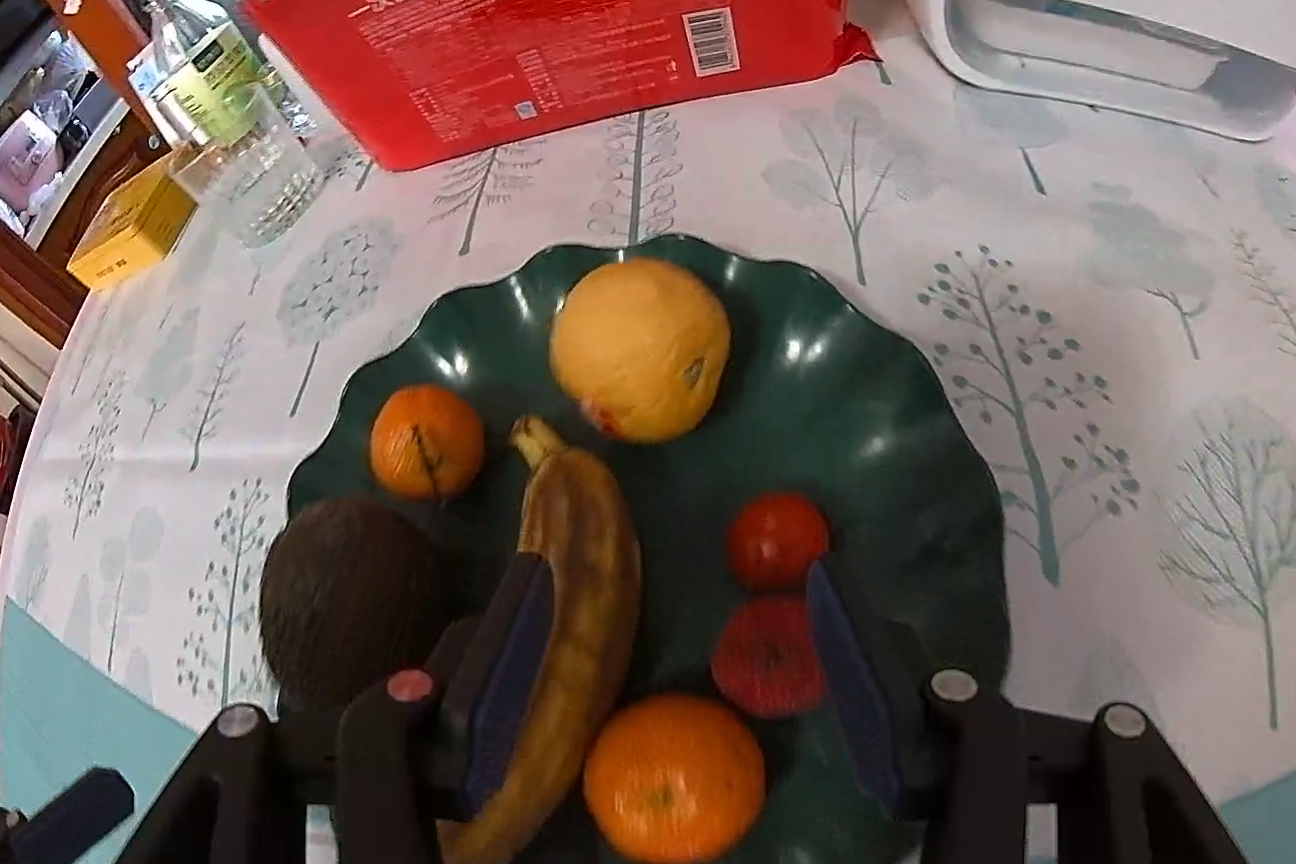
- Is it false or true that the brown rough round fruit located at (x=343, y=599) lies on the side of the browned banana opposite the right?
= true
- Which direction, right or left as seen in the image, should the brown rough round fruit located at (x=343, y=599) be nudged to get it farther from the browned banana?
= left
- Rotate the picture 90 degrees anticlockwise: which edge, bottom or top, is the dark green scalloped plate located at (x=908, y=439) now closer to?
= top
